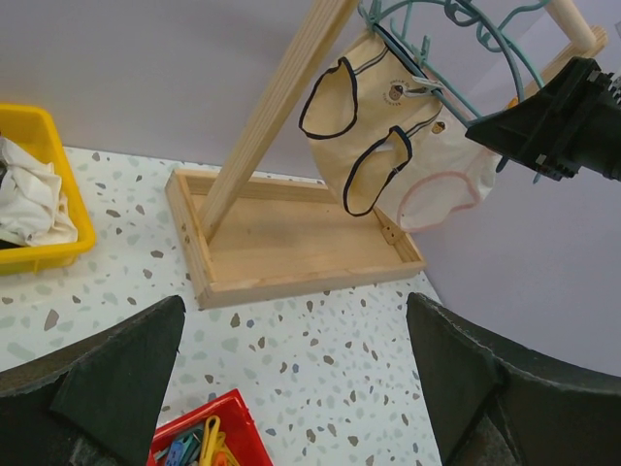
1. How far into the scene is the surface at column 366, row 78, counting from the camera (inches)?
Approx. 21.9 inches.
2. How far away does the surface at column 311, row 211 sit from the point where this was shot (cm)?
Approx. 85.9 centimetres.
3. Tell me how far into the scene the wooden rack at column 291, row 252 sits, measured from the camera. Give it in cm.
Approx. 74.2 centimetres.
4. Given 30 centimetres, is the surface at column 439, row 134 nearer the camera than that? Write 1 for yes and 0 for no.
0
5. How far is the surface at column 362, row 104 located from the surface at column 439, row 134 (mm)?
Approx. 131 millimetres.
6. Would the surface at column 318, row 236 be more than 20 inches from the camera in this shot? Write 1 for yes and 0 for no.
1
